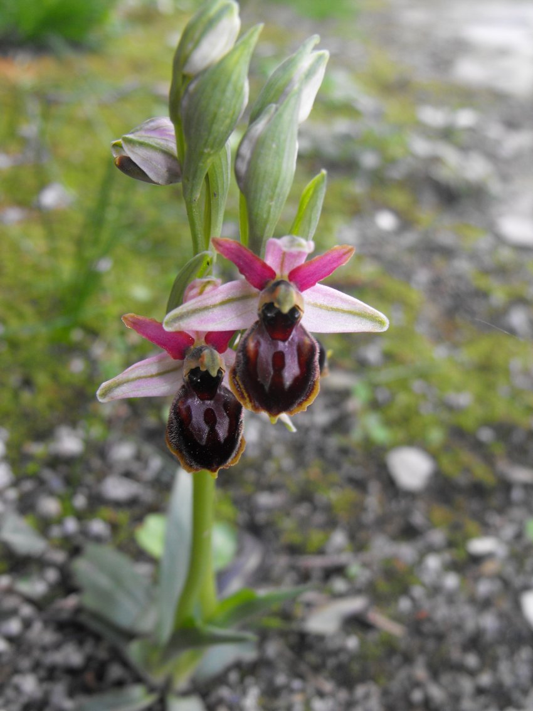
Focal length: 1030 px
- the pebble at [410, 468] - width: 1 cm
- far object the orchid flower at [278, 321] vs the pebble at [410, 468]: The pebble
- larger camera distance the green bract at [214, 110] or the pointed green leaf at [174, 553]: The pointed green leaf
